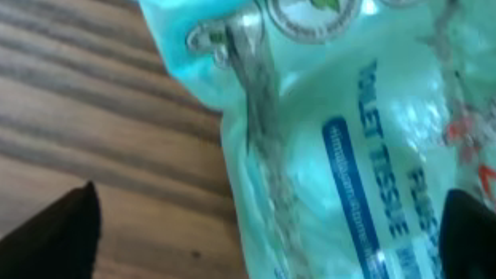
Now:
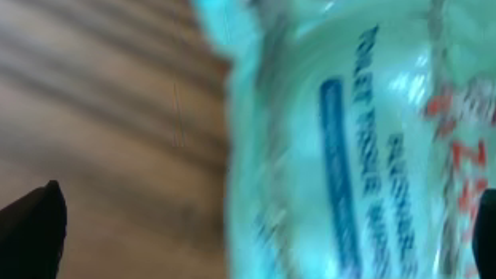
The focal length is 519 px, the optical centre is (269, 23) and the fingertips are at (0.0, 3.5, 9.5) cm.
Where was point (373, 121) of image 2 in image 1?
[387, 156]
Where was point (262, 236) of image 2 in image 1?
out of view
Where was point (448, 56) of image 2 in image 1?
[462, 77]
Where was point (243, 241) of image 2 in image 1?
out of view
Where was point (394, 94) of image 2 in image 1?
[407, 126]
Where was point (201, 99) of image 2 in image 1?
[193, 146]
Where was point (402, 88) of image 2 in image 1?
[415, 118]
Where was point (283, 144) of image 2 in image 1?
[290, 192]
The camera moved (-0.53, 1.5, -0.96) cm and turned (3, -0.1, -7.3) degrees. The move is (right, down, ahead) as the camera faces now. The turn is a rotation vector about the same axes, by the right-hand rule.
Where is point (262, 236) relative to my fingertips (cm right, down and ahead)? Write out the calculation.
Same point in image 1: out of view, so can't triangulate
Estimated depth ~ 11.5 cm
Right of the camera = (x - centre x) * depth / focal length = (262 - 269) * 11.5 / 519 = -0.2 cm
Down from the camera = (y - centre y) * depth / focal length = (236 - 23) * 11.5 / 519 = 4.7 cm
From the fingertips = (right, down, depth) - fingertips = (-0.2, 4.7, 11.5) - (0.0, 3.5, 9.5) = (-0.2, 1.2, 2.0) cm
Between the fingers? no
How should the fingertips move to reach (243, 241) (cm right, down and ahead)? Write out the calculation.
Same point in image 1: out of view, so can't triangulate
Estimated depth ~ 11.9 cm
Right of the camera = (x - centre x) * depth / focal length = (243 - 269) * 11.9 / 519 = -0.6 cm
Down from the camera = (y - centre y) * depth / focal length = (241 - 23) * 11.9 / 519 = 5.0 cm
From the fingertips = (right, down, depth) - fingertips = (-0.6, 5.0, 11.9) - (0.0, 3.5, 9.5) = (-0.6, 1.5, 2.4) cm
Between the fingers? no
